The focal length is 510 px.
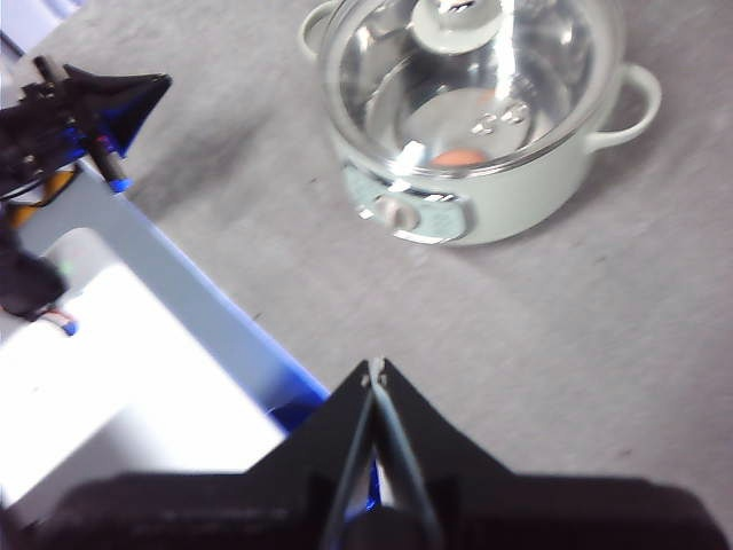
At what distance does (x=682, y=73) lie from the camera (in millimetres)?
529

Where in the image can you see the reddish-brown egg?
(460, 156)

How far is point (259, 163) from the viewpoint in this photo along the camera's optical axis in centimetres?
58.4

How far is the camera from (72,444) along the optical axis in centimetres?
49.0

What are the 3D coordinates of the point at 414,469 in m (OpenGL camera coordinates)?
(0.006, -0.031, -0.082)

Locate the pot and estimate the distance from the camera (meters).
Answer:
(515, 211), 0.427 meters

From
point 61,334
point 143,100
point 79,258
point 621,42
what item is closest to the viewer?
point 621,42

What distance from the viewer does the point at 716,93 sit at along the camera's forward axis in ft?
1.686

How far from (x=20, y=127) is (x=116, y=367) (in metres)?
0.233

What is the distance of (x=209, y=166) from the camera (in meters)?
0.594

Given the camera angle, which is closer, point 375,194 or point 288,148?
point 375,194

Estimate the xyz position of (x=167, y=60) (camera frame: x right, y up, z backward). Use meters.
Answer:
(-0.267, 0.274, -0.668)

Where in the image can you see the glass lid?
[378, 69]

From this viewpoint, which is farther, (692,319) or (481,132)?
(481,132)

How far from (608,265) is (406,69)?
0.277 meters

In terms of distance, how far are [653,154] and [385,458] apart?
49.9 centimetres

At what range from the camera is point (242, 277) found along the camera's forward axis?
532mm

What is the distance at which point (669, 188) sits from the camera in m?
0.487

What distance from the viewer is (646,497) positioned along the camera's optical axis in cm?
5.6

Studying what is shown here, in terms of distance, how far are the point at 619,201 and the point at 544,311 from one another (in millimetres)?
131
